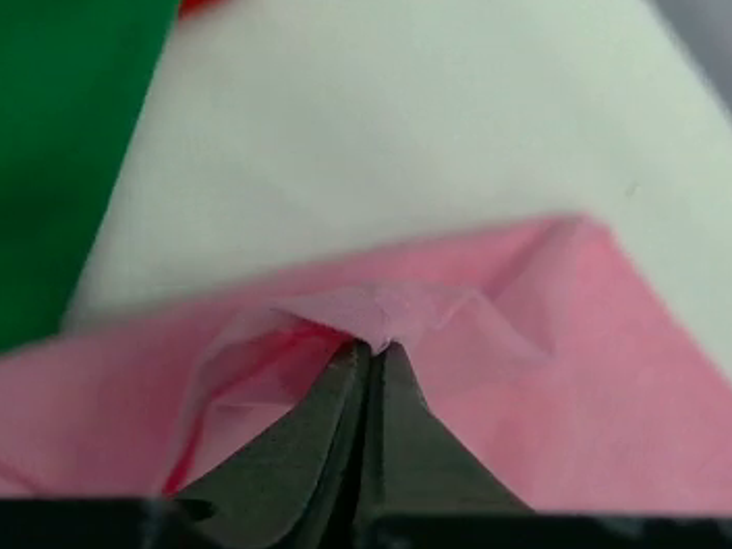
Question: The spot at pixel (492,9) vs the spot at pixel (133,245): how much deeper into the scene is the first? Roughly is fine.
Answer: ~45 millimetres

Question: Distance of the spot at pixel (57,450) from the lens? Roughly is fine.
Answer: ~149 millimetres

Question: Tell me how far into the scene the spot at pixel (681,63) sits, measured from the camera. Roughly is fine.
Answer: ~272 millimetres

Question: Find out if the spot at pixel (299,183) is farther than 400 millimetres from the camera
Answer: No

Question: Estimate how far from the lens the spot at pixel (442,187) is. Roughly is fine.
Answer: ~230 millimetres

